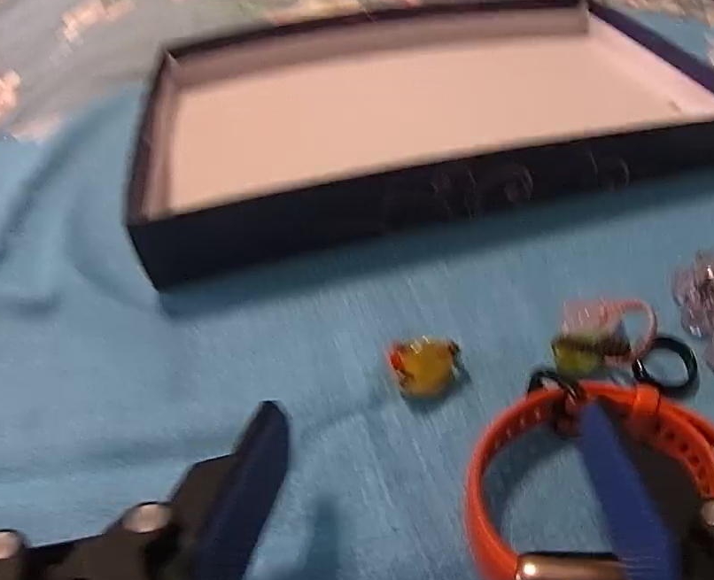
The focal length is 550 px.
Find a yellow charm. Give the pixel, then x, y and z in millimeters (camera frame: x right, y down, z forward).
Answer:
(424, 371), at (19, 23, 150)

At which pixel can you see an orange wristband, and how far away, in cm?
(476, 512), 11.4 cm

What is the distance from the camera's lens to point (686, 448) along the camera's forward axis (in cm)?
12.0

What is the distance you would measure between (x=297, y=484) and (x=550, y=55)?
1.002 feet

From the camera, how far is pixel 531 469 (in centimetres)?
13.4

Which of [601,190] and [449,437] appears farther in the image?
[601,190]

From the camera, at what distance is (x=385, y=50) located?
0.324m

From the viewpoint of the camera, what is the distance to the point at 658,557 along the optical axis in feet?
0.213

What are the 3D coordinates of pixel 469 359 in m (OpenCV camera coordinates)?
(0.034, 0.021, 0.162)

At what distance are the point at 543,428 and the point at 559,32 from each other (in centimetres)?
30.8

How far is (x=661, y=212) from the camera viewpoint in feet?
0.658

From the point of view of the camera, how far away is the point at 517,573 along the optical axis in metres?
0.096

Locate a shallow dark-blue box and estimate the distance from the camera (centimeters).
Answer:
(442, 211), 20.0 centimeters

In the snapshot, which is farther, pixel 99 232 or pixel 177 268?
pixel 99 232

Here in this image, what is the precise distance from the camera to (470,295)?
18.0cm

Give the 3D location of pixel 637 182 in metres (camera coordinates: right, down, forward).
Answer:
(0.122, -0.047, 0.214)

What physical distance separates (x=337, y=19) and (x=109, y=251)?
8.04 inches

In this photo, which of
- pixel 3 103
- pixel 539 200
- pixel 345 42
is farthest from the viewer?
pixel 3 103

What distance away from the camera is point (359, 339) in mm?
171

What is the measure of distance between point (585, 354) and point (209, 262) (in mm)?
130
